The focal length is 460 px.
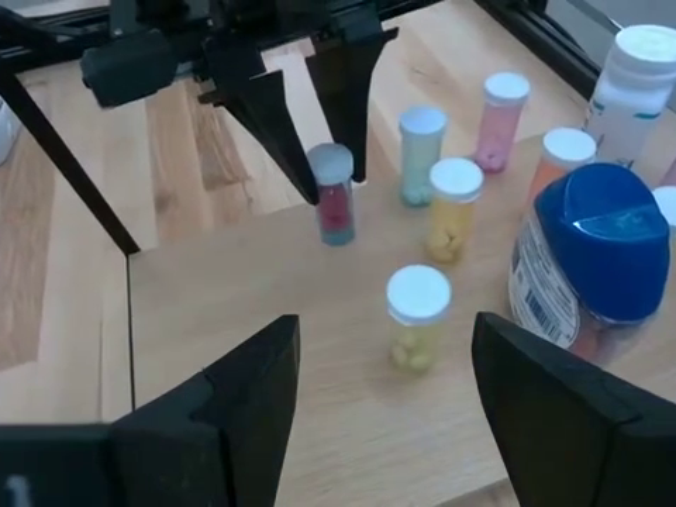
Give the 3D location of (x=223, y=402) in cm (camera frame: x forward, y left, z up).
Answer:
(6.5, 1.6, -2.1)

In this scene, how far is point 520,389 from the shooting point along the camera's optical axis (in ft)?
0.269

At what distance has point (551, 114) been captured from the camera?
1.360 ft

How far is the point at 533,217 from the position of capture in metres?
0.203

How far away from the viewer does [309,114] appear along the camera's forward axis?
446mm

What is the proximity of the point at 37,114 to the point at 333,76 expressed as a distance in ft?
0.483

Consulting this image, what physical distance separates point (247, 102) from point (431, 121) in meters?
0.104

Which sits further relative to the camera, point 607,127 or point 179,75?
point 607,127

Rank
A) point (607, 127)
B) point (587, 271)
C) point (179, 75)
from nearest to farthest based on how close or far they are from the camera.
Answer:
1. point (587, 271)
2. point (179, 75)
3. point (607, 127)

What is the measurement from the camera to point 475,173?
0.229m

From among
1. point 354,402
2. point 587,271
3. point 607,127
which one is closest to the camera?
point 587,271

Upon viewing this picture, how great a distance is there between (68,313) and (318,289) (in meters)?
0.195

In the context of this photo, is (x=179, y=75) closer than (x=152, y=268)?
Yes

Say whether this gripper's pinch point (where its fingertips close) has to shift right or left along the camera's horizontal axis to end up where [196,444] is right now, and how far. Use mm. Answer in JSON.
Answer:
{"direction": "left", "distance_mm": 28}

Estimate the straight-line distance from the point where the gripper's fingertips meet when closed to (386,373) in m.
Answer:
0.134

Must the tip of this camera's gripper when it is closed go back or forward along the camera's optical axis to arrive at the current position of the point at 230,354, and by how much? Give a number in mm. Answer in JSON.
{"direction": "back", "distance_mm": 26}

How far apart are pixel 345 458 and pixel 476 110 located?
33.7 centimetres

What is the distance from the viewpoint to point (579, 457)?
0.065 meters

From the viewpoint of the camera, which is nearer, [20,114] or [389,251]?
[20,114]

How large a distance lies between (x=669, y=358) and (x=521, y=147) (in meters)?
0.168

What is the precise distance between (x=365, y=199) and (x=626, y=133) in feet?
0.528

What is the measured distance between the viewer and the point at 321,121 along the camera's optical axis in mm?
438

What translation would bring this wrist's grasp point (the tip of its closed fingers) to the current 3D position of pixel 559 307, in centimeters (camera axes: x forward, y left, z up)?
(8.3, -8.1, -0.4)

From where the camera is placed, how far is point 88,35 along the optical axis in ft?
1.772

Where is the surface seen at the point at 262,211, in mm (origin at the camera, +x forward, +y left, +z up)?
(374, 61, 34)

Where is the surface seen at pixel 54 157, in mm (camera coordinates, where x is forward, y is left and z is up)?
(235, 145, 49)

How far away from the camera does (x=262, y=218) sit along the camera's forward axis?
1.011 ft
